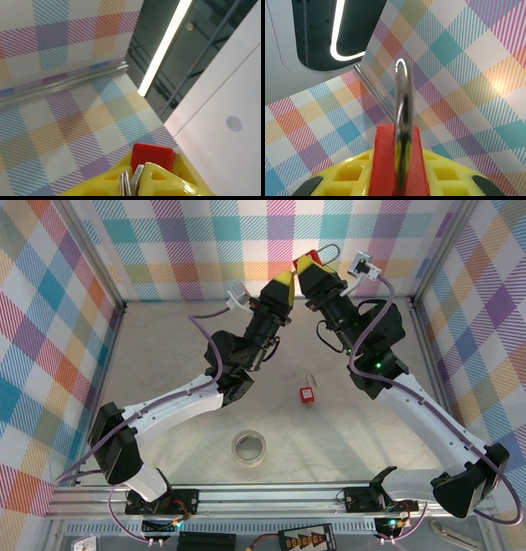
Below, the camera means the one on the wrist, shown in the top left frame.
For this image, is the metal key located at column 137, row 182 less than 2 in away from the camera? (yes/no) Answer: no
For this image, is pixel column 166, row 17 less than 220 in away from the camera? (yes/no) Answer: yes
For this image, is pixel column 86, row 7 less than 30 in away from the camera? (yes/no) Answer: yes
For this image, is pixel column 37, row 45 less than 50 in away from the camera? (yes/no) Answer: yes
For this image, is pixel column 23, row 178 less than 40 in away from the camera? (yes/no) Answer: yes
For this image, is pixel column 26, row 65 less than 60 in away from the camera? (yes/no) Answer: yes
